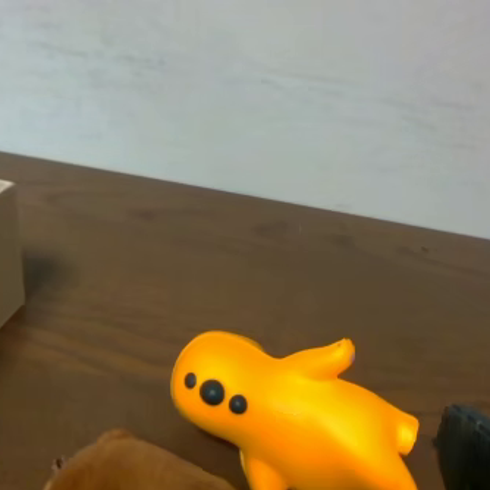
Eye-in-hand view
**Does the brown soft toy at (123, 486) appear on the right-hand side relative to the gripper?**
No.

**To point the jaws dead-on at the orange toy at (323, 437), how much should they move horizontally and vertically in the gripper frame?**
5.6 cm to the right, 10.5 cm down.

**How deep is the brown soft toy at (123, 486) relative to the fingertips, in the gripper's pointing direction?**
Around 6.7 cm.

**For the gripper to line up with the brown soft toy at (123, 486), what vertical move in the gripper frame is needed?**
9.4 cm down.

